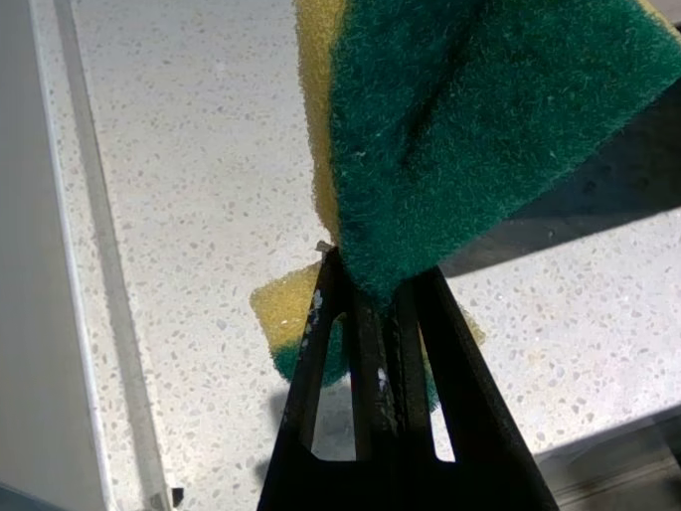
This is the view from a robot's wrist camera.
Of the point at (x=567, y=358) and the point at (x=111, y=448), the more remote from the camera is the point at (x=567, y=358).
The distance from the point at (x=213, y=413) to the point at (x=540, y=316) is 7.0 in.
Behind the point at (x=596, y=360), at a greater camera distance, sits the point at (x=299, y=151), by 2.5 in.
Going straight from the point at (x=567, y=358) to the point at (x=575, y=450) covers 1.8 in.
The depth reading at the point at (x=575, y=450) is 12.4 in.
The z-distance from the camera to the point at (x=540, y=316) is 13.5 in.
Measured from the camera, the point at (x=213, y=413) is 12.5 in away.
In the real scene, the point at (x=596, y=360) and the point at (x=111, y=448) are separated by 9.4 in, point to point.
